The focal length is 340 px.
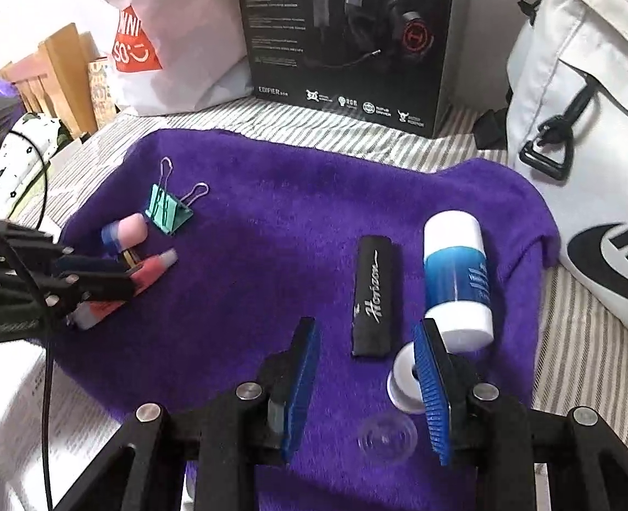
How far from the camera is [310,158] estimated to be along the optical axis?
0.764 feet

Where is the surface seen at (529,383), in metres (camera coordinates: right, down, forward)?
(0.096, 0.061, 0.124)

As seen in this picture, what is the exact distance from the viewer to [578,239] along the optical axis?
159 millimetres

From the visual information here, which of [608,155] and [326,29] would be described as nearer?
[608,155]

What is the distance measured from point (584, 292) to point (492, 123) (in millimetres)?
179

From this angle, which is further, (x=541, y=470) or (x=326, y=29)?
(x=326, y=29)

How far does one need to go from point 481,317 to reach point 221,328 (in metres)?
0.15

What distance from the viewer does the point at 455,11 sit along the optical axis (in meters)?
0.19

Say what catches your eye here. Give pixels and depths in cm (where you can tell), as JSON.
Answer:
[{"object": "black bar marked Horizon", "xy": [374, 296], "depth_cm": 18.6}, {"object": "clear cap", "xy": [388, 437]}, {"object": "white ring-shaped cap", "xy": [402, 376]}]

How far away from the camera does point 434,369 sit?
8.6 cm

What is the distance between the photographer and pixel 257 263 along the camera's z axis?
0.729 ft

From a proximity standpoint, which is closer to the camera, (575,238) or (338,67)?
(575,238)

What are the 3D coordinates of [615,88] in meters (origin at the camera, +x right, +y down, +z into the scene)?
(0.156, -0.089, 0.108)

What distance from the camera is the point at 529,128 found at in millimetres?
167

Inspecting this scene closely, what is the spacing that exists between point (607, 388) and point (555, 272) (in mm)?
92

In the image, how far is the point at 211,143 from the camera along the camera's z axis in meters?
0.26

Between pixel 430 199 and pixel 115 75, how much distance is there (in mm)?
403

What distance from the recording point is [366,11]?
0.722 ft
